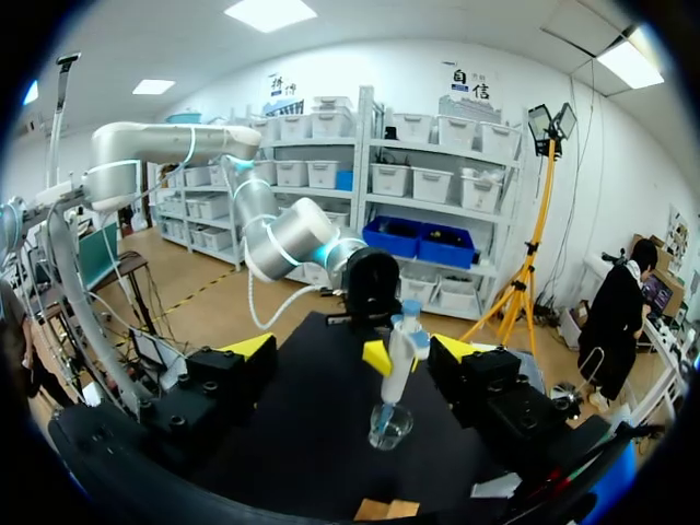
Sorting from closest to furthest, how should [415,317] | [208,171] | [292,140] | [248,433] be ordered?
[415,317]
[248,433]
[292,140]
[208,171]

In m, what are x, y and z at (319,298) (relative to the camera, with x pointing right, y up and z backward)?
(-0.318, -0.385, -2.068)

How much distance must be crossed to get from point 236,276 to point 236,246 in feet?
1.077

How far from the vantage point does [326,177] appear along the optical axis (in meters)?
1.782

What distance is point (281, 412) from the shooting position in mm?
352

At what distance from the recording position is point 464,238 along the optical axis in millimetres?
1829

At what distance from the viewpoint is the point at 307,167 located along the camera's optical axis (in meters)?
1.874

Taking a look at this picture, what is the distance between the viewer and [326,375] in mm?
456

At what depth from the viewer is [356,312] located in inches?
11.67

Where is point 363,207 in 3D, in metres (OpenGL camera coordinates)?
(0.067, 0.366, -1.715)

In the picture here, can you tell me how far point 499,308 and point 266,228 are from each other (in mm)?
2134

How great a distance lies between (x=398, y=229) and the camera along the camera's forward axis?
196.9 cm

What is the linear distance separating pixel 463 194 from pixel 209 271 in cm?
270.8

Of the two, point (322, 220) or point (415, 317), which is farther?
point (322, 220)

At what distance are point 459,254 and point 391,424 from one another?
1.434 meters

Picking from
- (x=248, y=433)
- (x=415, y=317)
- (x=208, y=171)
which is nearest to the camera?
(x=415, y=317)

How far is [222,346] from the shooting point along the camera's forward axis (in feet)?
4.524

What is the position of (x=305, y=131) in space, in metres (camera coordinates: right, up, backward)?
(-0.413, 1.045, -1.718)

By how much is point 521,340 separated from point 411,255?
4.185 ft

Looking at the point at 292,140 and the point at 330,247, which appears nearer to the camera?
the point at 330,247

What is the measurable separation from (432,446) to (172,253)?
3.828m

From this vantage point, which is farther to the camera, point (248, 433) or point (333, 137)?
point (333, 137)

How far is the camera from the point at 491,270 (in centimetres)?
155.8
